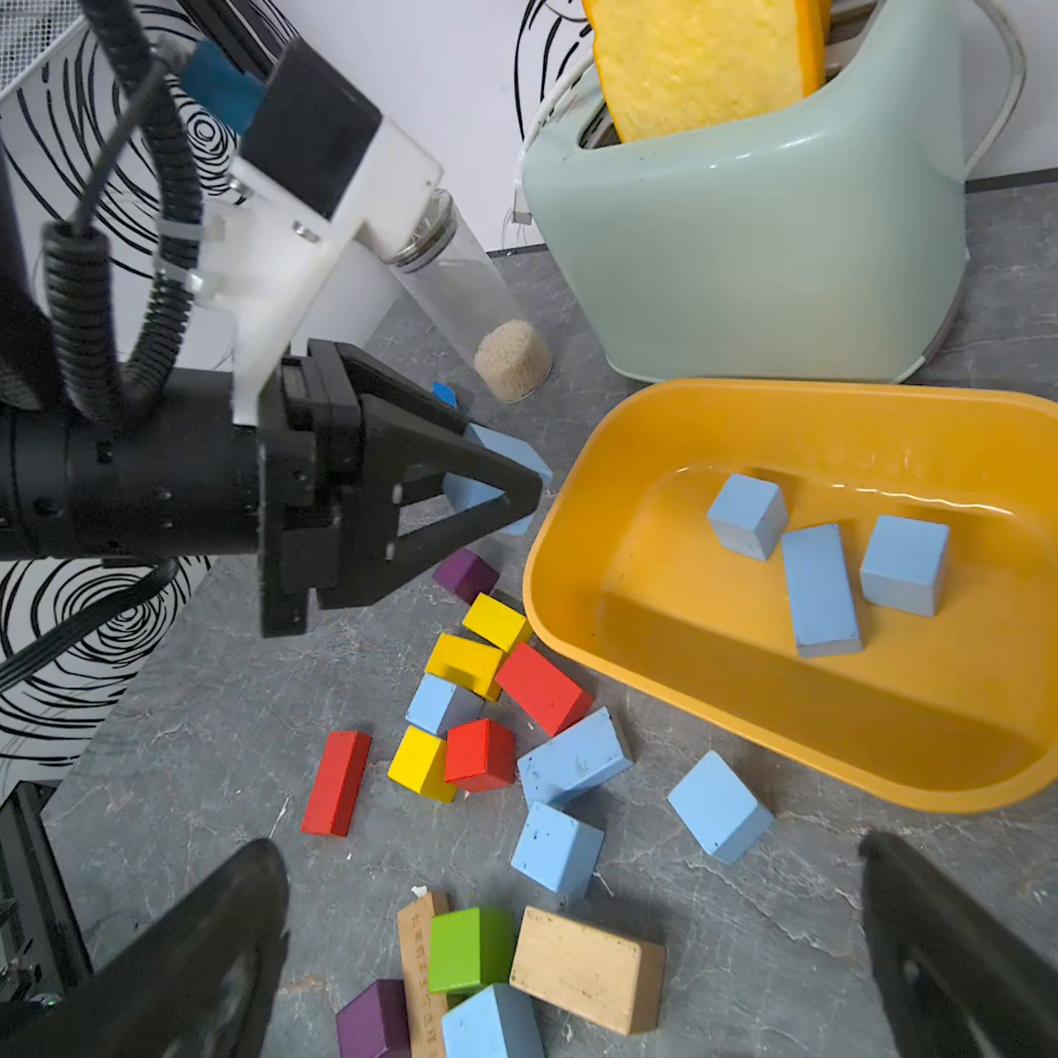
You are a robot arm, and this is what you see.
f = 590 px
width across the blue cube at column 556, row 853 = 1.5 inches
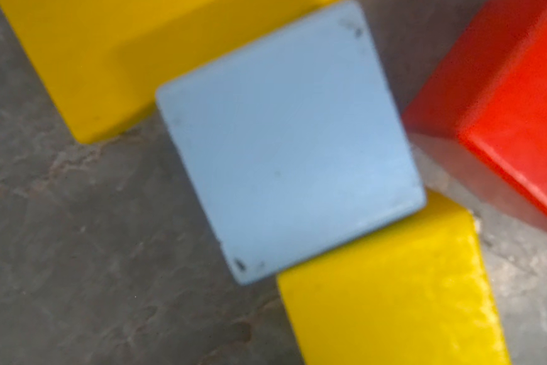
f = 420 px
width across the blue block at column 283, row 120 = 1.2 inches
